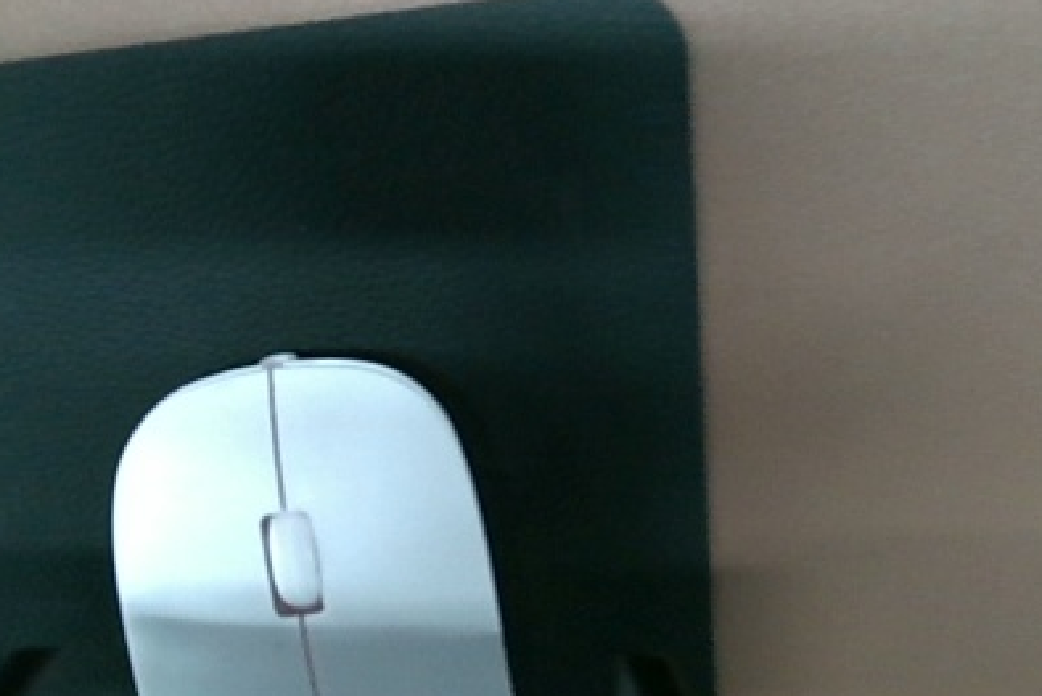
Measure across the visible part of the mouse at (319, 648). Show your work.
Real size ≈ 6.0 cm
Opposite edges: (134, 681), (501, 617)
Size in the image = √((501 - 134)² + (681 - 617)²) = 373 px
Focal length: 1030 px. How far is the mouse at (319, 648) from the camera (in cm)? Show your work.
Depth = focal length × real size / size in the image = 1030 × 6.0 / 373 = 16.6 cm
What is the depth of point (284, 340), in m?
0.163
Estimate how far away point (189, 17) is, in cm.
15.0
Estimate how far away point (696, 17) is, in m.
0.147
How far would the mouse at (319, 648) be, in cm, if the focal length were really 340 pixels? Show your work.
Depth = focal length × real size / size in the image = 340 × 6.0 / 373 = 5.5 cm
